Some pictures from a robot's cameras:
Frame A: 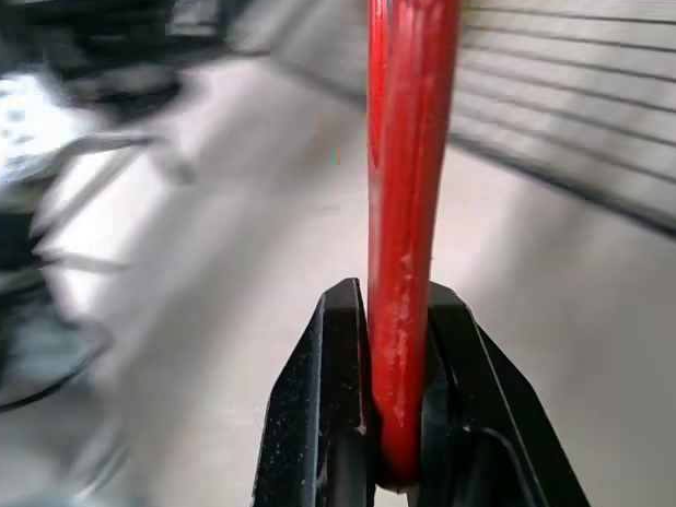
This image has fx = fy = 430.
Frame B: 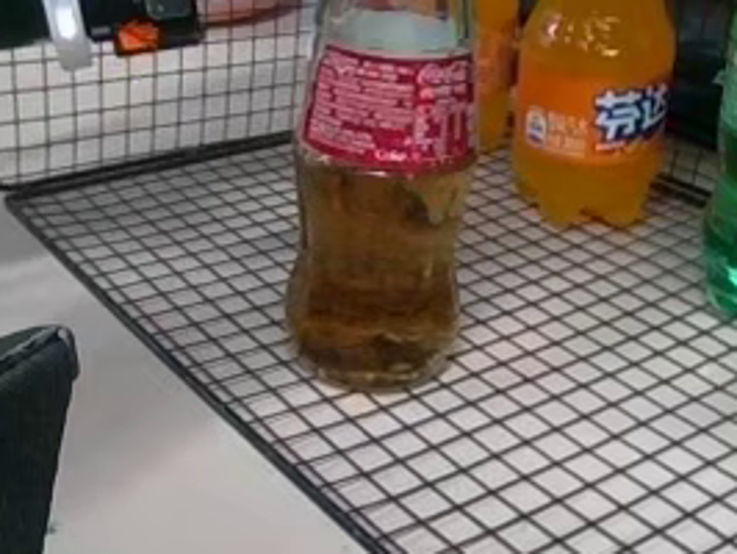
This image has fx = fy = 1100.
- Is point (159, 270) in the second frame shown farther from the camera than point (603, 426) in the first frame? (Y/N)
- Y
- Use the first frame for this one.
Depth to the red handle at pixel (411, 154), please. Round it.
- 5 cm
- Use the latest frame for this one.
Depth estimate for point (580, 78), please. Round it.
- 42 cm
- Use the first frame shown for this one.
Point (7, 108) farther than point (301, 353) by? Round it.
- 13 cm
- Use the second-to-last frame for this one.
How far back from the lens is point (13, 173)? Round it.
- 21 cm
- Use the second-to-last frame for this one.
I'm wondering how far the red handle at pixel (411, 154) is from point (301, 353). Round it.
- 4 cm
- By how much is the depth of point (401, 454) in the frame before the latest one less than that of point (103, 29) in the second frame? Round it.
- 27 cm
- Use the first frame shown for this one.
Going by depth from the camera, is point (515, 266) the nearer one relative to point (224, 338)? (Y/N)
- Y
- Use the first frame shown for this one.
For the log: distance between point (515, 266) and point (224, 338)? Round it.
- 16 cm
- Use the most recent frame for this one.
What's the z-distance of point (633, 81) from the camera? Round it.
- 42 cm
